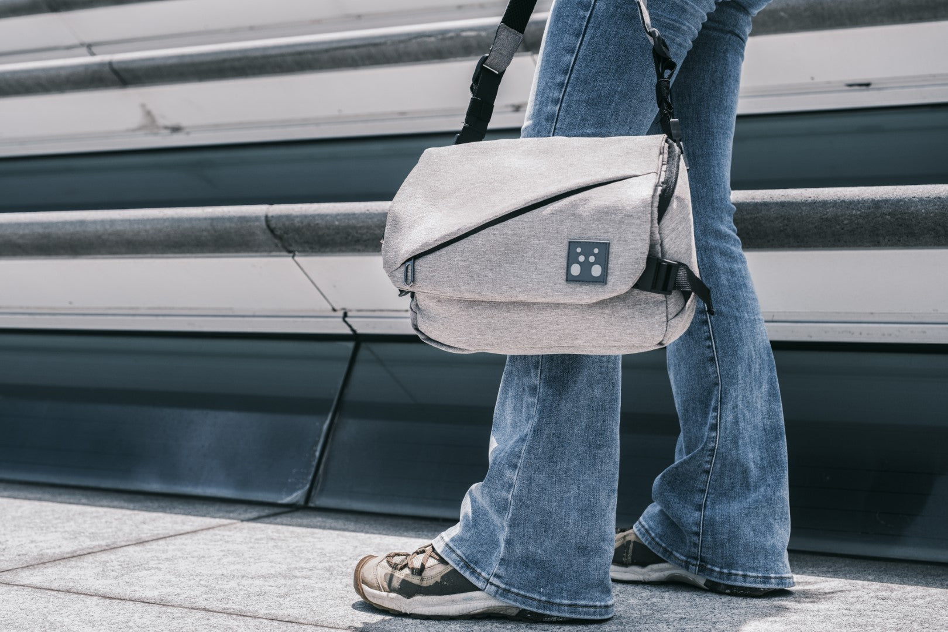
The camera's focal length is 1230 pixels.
direct distance the sneaker at pixel (430, 589)–the bag flap at pixel (501, 184) - 0.43m
lens-to-surface at (878, 324) distance - 1.89m
distance camera to the sneaker at pixel (430, 589) - 1.30m
sensor-to-shoe sole at pixel (446, 604) distance - 1.29m
the bag flap at pixel (501, 184) range from camera - 1.21m
measured depth of the bag main body at pixel (541, 243) - 1.17m
